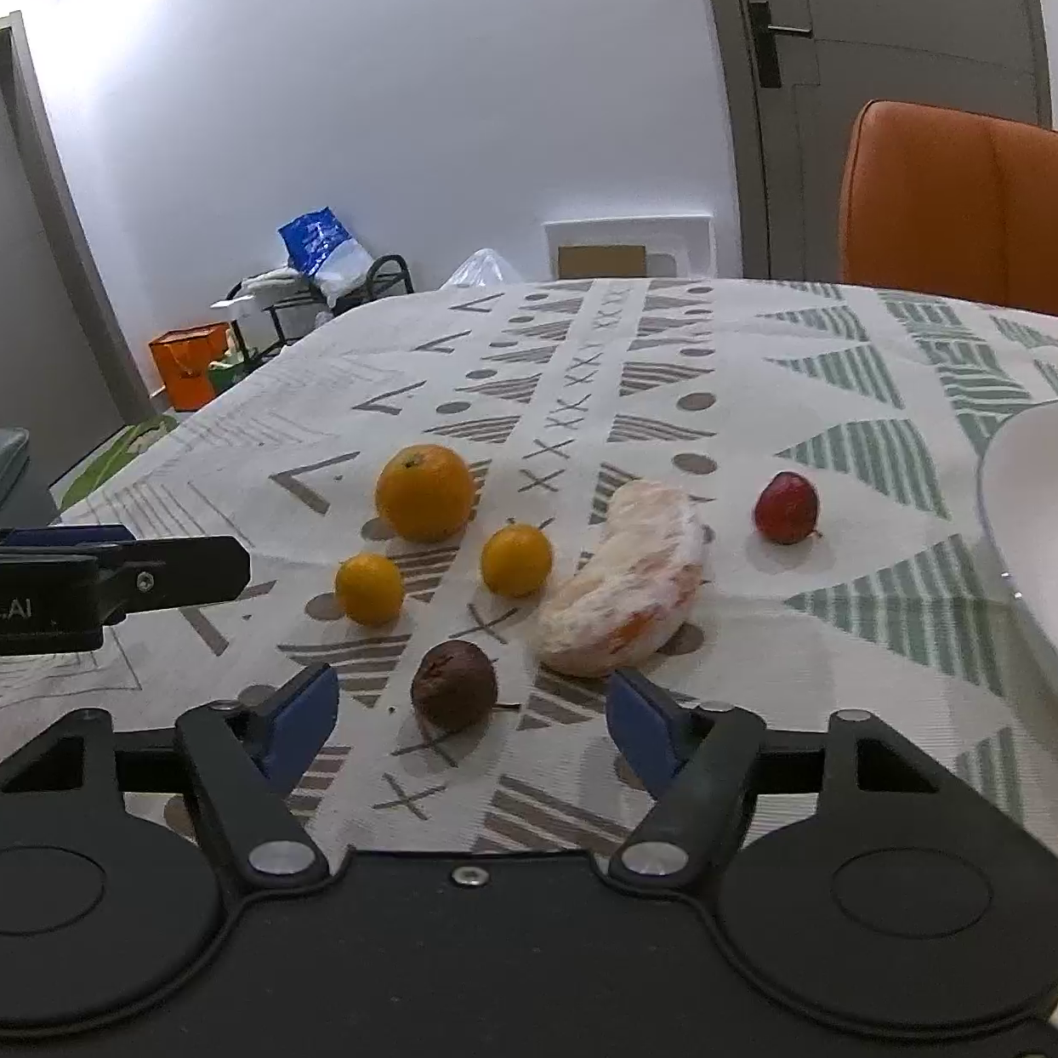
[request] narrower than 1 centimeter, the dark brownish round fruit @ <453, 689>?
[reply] nope
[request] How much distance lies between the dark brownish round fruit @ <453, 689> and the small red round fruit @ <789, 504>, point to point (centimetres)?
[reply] ~12.8 centimeters
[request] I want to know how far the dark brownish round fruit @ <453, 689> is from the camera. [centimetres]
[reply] ~16.9 centimeters
